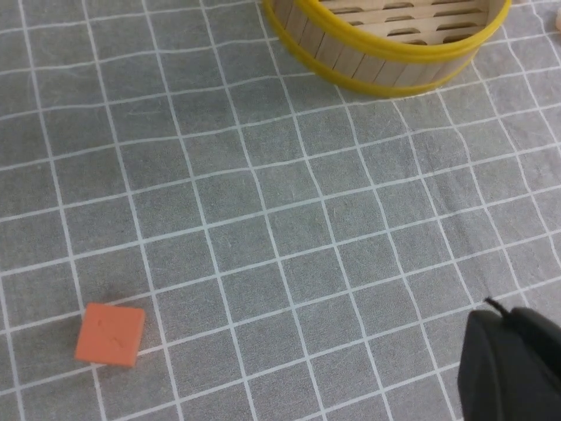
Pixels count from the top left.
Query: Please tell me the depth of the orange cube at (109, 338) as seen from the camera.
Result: about 13.2 inches
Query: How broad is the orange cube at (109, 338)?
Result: about 1.4 inches
